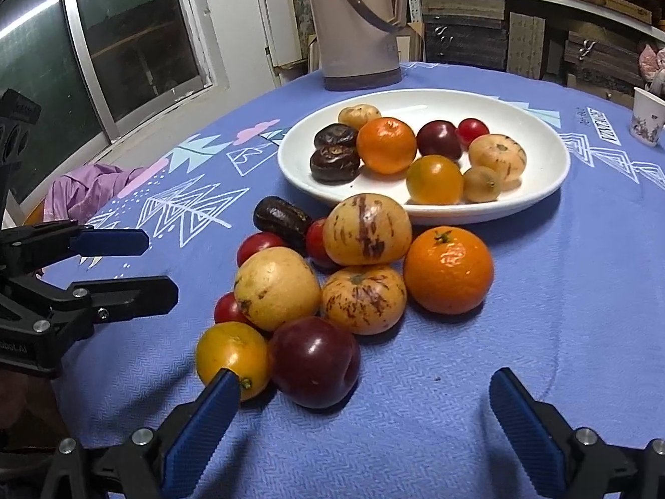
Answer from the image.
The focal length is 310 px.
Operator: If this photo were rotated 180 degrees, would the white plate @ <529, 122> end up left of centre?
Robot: Yes
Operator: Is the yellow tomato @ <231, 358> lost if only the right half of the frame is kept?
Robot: Yes
